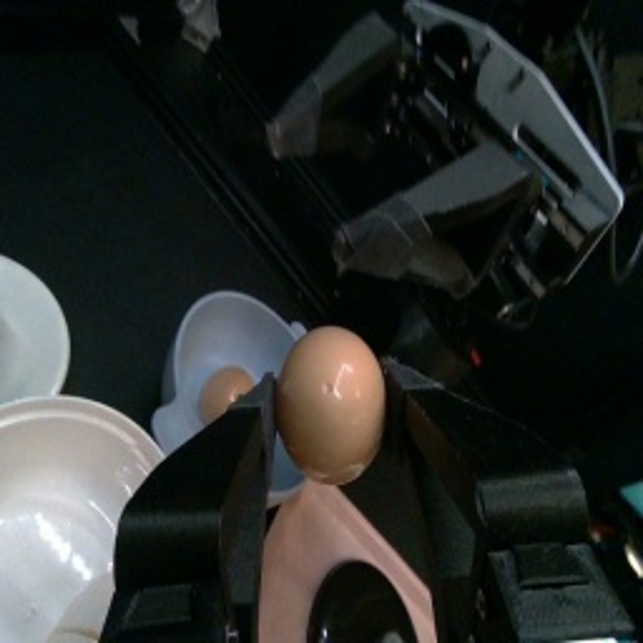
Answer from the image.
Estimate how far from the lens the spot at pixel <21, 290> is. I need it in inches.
around 9.6in
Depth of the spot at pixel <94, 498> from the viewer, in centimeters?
around 21.6cm
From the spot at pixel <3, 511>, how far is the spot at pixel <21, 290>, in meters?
around 0.102m
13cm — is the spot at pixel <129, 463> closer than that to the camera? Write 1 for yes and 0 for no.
0
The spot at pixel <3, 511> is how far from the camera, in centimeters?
around 19.8cm
